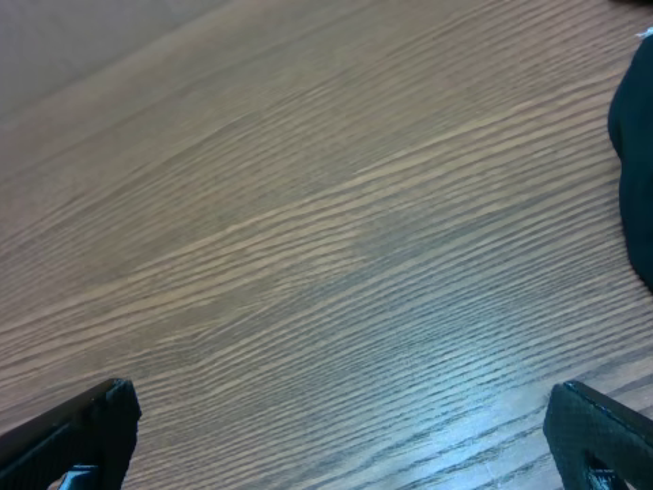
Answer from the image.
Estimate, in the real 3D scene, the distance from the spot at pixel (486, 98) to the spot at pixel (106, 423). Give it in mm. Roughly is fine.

That's roughly 282 millimeters.

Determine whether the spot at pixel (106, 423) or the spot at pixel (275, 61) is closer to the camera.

Pretty sure it's the spot at pixel (106, 423).

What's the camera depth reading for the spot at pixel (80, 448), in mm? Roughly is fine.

Depth: 78 millimeters.

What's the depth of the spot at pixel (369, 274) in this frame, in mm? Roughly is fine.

It's 245 millimeters away.

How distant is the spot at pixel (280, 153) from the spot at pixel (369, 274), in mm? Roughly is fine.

It comes to 137 millimeters.

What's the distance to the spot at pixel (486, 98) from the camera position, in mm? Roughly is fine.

The spot at pixel (486, 98) sits about 287 millimeters away.

